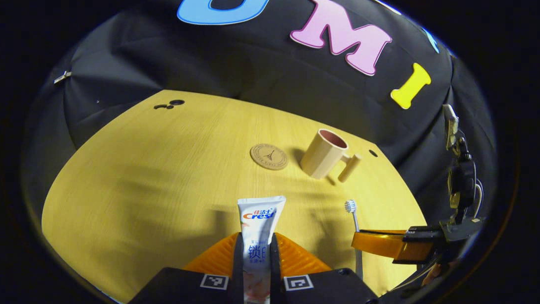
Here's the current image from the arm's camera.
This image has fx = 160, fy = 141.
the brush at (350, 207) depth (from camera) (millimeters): 210
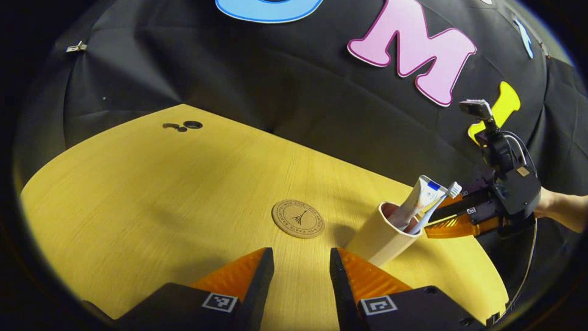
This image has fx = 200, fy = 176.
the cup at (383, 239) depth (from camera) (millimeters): 210
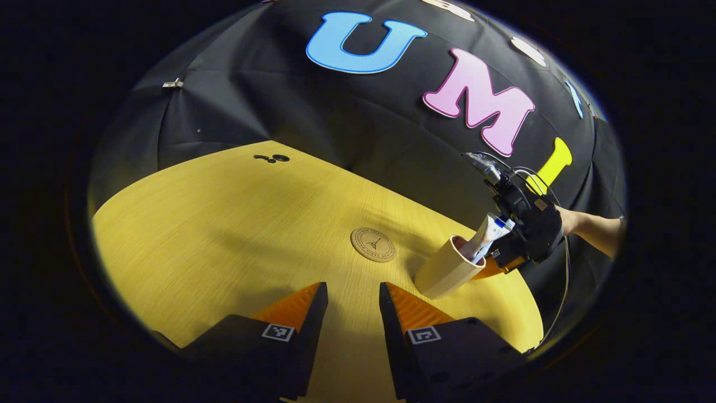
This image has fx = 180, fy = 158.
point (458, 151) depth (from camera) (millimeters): 460
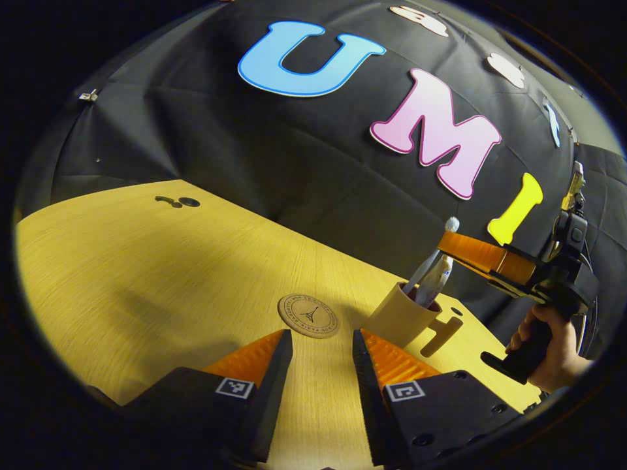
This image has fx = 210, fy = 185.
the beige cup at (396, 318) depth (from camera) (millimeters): 221
